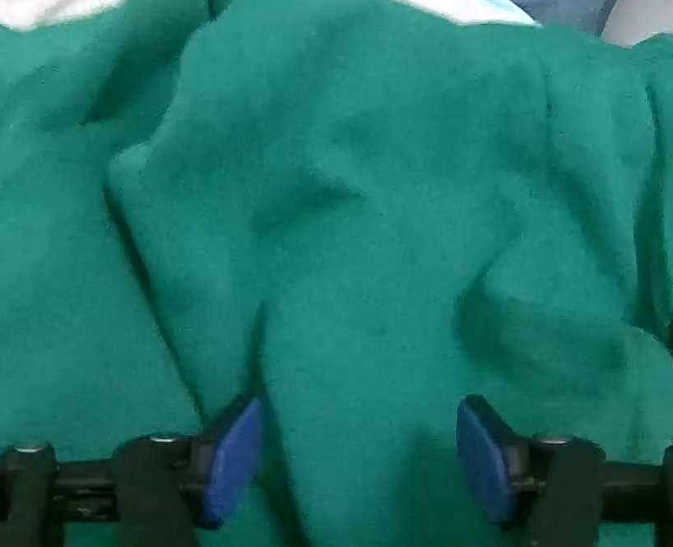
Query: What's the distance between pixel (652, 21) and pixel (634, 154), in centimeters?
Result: 188.7 centimeters
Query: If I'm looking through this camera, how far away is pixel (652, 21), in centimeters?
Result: 174.3 centimeters
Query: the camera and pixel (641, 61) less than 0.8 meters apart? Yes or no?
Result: yes
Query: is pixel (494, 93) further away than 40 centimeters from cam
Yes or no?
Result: no
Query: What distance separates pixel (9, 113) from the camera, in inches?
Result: 7.8 inches
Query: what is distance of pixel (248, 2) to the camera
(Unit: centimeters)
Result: 22.6 centimeters
